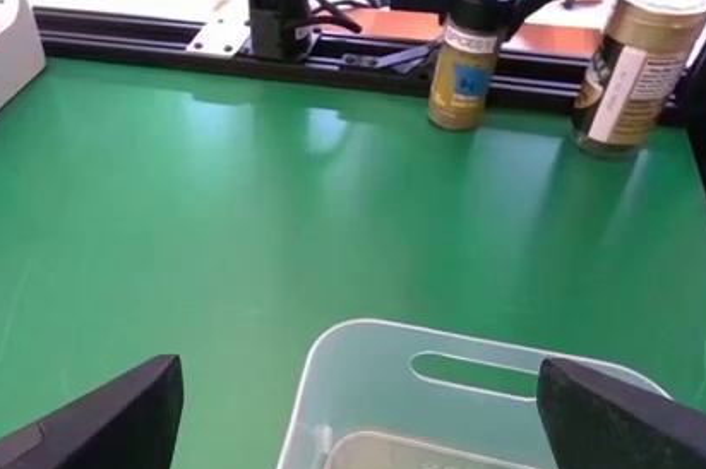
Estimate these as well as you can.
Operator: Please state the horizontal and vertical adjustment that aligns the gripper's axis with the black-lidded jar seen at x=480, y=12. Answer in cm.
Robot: Move 11.8 cm to the right and 10.3 cm up.
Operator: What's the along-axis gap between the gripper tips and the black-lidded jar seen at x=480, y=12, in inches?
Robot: Roughly 13.1 in.
